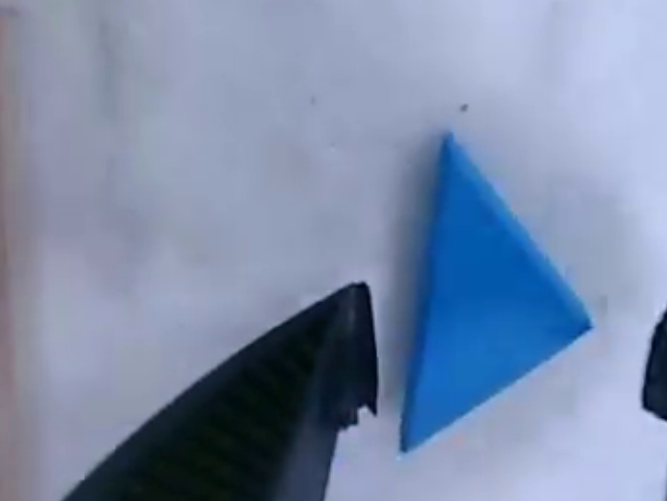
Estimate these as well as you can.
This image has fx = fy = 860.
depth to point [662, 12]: 4.4 in
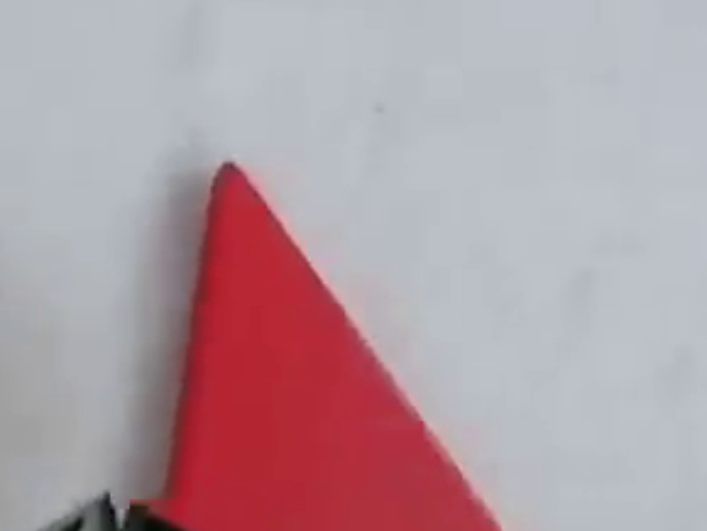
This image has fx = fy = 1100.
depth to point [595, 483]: 6.1 in
